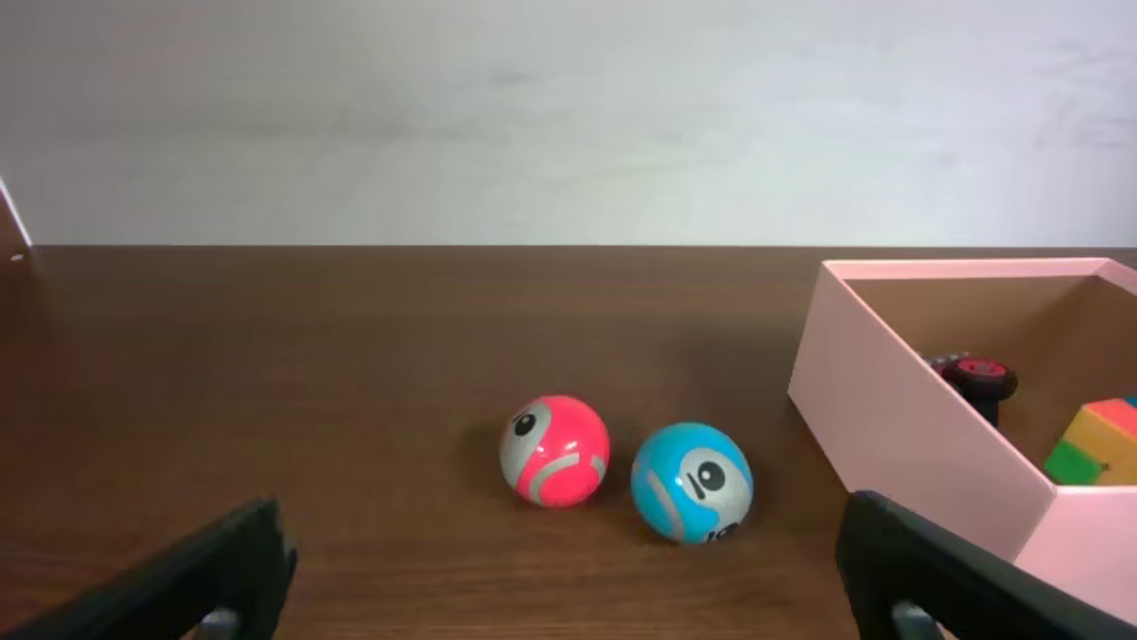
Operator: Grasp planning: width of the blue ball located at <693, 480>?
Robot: 0.057 metres
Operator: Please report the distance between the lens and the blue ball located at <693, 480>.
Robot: 0.267 metres
